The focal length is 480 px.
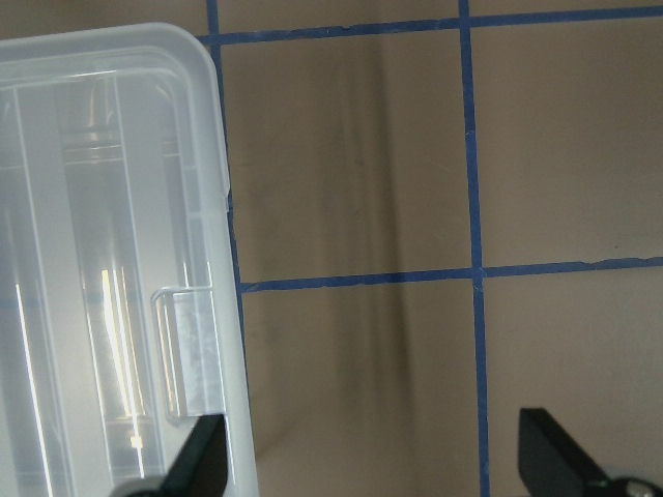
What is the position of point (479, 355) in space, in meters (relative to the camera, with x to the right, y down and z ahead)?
(0.142, 0.105, 0.471)

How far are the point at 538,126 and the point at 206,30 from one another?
32.1 centimetres

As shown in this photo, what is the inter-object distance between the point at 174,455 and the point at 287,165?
28.9 centimetres

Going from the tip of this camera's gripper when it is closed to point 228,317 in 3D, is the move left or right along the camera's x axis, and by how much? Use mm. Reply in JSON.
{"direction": "left", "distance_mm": 76}

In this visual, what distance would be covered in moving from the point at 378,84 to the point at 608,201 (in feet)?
0.804

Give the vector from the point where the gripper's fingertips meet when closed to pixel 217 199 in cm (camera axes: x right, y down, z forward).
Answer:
(-8.1, -8.7, 12.8)

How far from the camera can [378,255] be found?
46.3 cm

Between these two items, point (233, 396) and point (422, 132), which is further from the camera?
point (422, 132)

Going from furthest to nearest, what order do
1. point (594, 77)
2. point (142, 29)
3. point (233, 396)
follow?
1. point (594, 77)
2. point (233, 396)
3. point (142, 29)

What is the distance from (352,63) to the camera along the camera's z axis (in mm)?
447

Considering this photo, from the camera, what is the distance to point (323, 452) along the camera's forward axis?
48.2cm

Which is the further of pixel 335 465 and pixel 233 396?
pixel 335 465

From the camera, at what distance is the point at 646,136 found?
1.483 feet

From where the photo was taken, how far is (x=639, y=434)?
47.8 cm

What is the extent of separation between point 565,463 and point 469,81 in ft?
1.308

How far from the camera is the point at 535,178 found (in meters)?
0.456

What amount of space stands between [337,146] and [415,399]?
0.846ft

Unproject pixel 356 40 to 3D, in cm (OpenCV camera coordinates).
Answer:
(2.1, -19.2, 44.5)

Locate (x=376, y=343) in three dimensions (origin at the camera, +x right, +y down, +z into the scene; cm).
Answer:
(4.2, 9.3, 47.1)

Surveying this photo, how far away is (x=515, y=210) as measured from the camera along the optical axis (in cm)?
45.9

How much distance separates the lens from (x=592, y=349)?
1.542 ft

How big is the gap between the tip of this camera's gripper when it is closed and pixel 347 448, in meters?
0.352

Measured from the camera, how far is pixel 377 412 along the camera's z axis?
47.7 cm

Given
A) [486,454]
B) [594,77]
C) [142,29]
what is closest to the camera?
[142,29]

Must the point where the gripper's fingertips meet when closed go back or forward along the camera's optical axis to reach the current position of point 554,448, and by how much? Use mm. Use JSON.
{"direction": "back", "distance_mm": 40}

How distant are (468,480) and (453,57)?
41.4 cm
